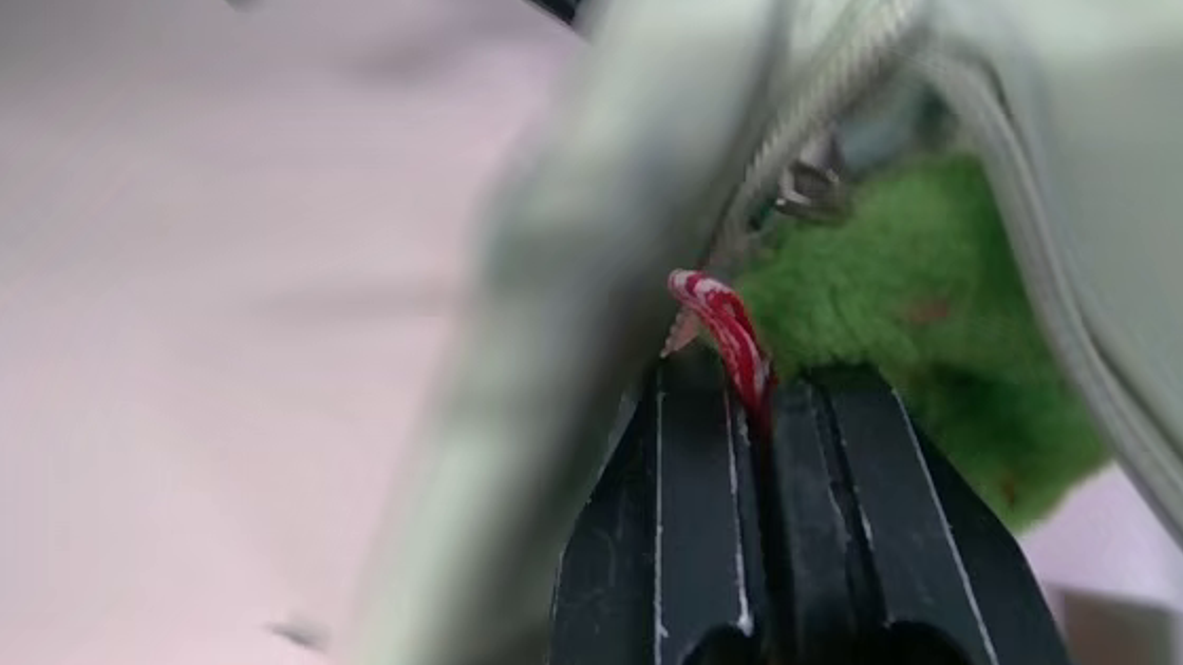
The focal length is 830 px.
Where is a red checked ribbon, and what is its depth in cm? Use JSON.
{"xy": [710, 298], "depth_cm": 8.4}
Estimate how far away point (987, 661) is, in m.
0.057
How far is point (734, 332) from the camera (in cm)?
8.3
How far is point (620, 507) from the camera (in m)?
0.067
